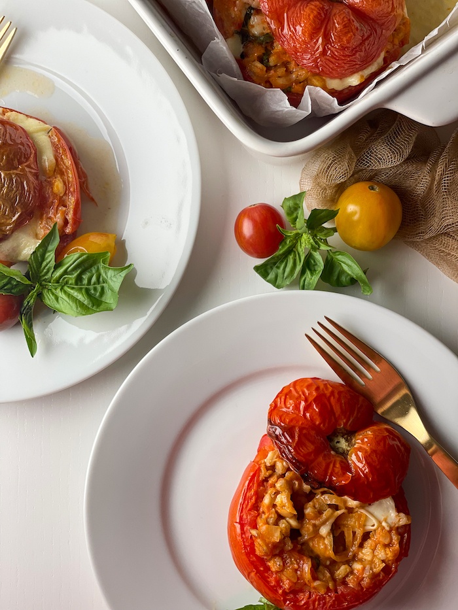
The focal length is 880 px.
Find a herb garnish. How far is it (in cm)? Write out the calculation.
Location: (309, 252)
Endpoints: (277, 226), (371, 293)
Size in pixels = sqrt((371 - 277)^2 + (293 - 226)^2) = 115 px
Real size ≈ 6.5 cm
Distance = focal length * real size / size in pixels = 880 * 6.5 / 115 = 49.7 cm
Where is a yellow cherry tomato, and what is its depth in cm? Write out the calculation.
Location: (368, 215)
Endpoints: (352, 247), (383, 184)
Size in pixels = sqrt((383 - 352)^2 + (247 - 184)^2) = 70 px
Real size ≈ 3.9 cm
Distance = focal length * real size / size in pixels = 880 * 3.9 / 70 = 49.0 cm
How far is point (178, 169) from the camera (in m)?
0.511
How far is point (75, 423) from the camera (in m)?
0.538
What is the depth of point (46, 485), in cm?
54.0
